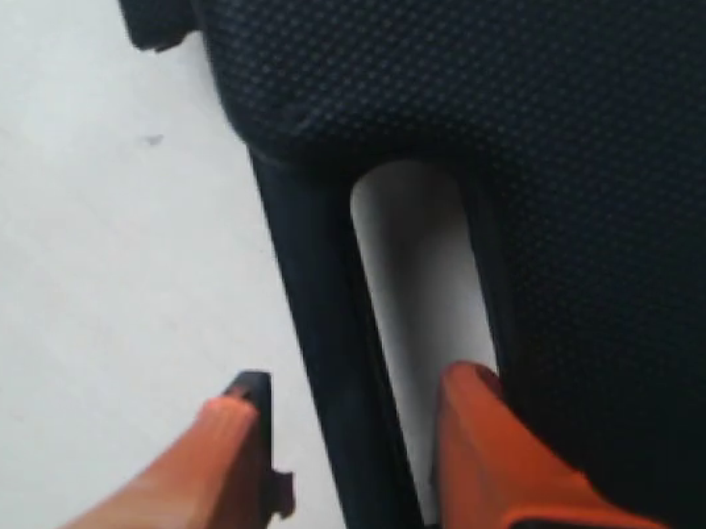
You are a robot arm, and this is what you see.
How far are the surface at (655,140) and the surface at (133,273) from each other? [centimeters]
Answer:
12.2 cm.
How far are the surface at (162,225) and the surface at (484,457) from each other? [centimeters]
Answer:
10.3 cm.
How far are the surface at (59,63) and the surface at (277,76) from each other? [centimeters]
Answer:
7.9 cm.
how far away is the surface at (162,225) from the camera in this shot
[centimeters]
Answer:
16.0 cm.
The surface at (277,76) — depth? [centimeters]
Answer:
10.0 cm.
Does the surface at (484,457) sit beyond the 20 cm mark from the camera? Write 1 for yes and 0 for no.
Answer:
0
